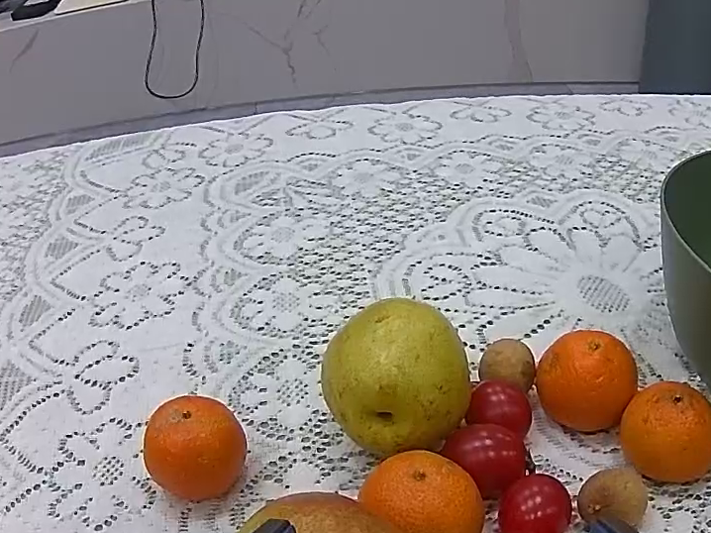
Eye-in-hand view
(1) Scanning this photo from bottom to top, which of the orange near (425,493) or the green pear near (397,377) do you reach last?
Solution: The green pear.
(2) If a gradient fades the image to black at its top edge, which of the green pear or the orange near (425,493) would be dimmed more?
Solution: The green pear.
